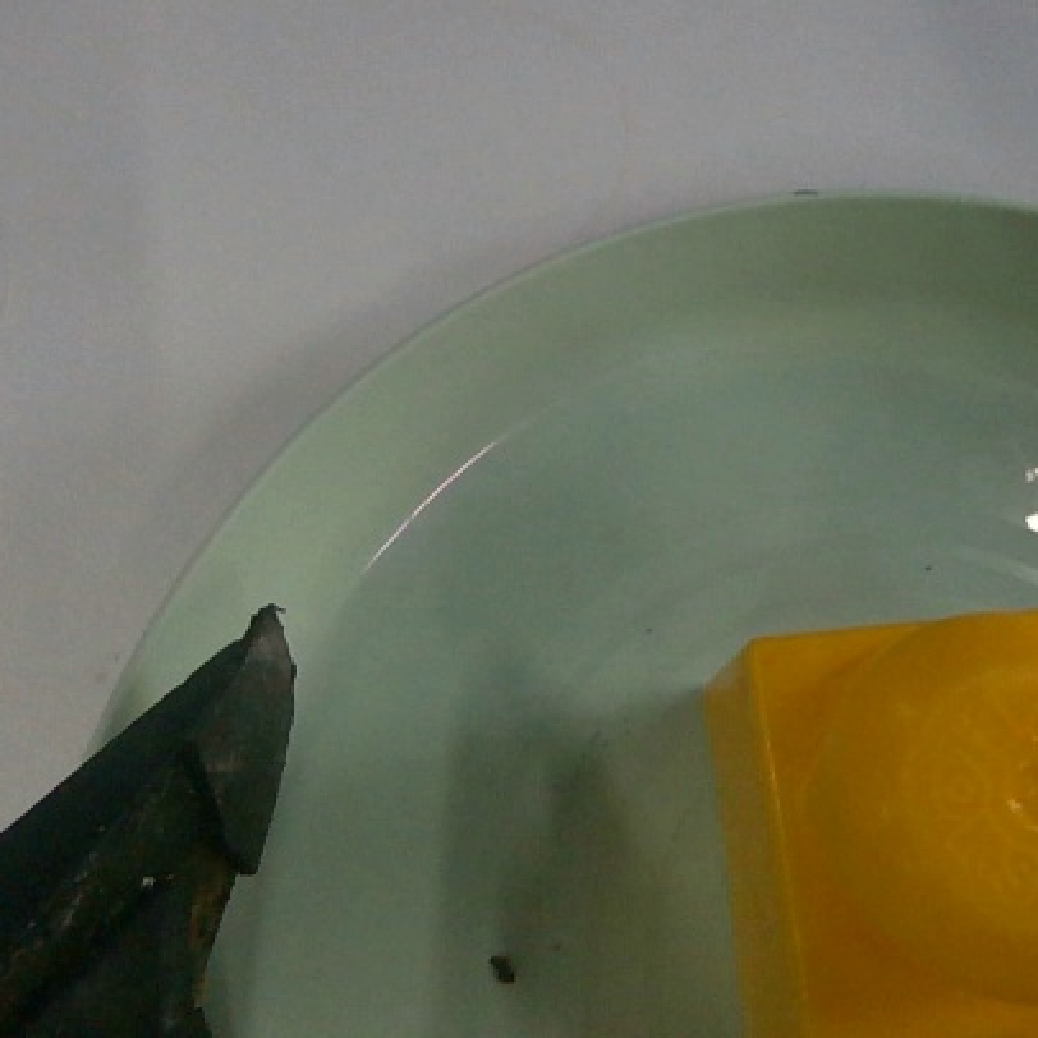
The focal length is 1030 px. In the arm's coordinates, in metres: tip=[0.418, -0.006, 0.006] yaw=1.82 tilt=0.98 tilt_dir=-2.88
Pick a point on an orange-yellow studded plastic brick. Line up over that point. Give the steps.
Orange-yellow studded plastic brick: at (967, 832)
Where the gripper would land: (691, 733)
Gap right in the picture ≈ 0.015 m
Gap up in the picture ≈ -0.016 m
Picture right, in the arm's axes = (cos(yaw), sin(yaw)) = (cos(1.82), sin(1.82)) = (-0.247, 0.969)
Picture up, in the arm's axes = (-sin(yaw), cos(yaw)) = (-0.969, -0.247)
Move = gap right * picture right + gap up * picture up = 0.015 * (-0.247, 0.969) + (-0.016) * (-0.969, -0.247) = (0.012, 0.018) m
Target = tip + move = (0.418, -0.006) + (0.012, 0.018) = (0.430, 0.012) m
Length of the move = sqrt(0.012^2 + 0.018^2) = 0.022 m
Lined up before moving (within 0.02 m)? 0.022 >= 0.02, so no
